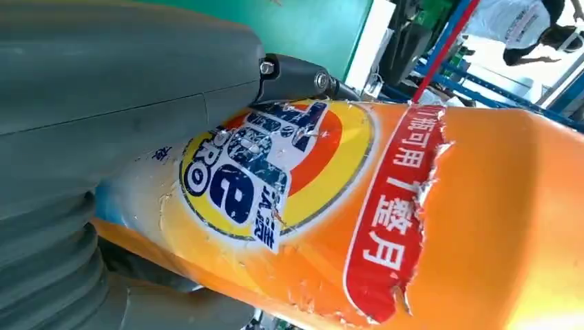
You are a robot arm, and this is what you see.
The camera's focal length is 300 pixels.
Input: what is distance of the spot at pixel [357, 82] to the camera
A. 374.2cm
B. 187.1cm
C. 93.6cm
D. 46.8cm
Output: C
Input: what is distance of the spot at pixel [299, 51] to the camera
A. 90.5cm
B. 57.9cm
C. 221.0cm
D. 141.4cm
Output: B
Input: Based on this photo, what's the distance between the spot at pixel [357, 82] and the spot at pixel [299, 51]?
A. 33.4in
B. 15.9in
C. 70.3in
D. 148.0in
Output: B
